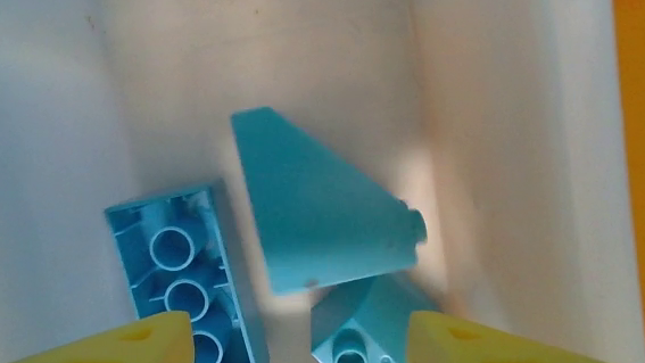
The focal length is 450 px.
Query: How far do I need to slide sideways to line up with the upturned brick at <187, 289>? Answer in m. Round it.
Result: left: 0.03 m
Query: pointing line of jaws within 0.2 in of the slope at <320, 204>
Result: no
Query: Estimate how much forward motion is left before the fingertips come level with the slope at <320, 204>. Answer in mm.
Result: 29 mm
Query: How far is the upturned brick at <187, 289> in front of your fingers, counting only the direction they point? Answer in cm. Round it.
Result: 3 cm
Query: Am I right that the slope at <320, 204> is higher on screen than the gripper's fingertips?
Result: yes
